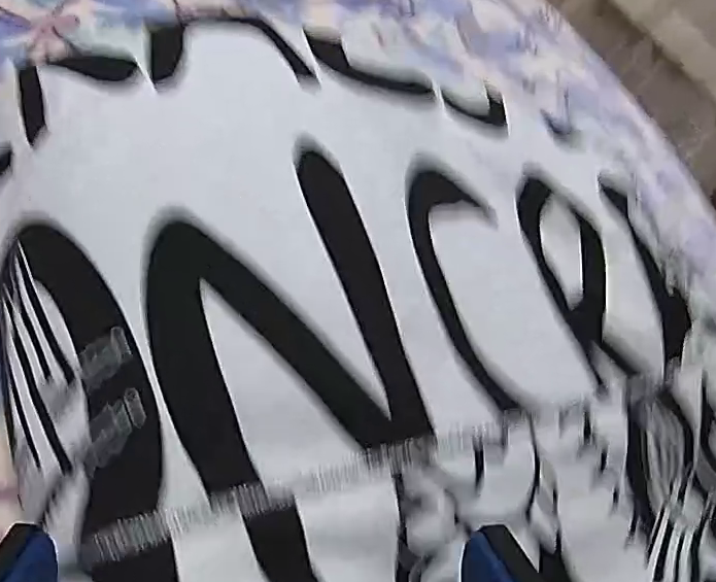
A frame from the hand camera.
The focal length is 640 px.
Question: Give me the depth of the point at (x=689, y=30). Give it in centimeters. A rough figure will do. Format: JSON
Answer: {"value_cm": 93}

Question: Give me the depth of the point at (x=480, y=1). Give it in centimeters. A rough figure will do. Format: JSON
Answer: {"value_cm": 57}

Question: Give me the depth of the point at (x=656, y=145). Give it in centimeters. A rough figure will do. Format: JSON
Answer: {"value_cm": 54}

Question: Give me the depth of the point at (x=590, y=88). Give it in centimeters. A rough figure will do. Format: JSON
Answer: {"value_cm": 55}

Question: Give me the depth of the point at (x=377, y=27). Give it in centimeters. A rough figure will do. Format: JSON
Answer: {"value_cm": 45}

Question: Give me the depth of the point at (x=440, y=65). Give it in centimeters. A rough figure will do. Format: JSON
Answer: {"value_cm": 45}

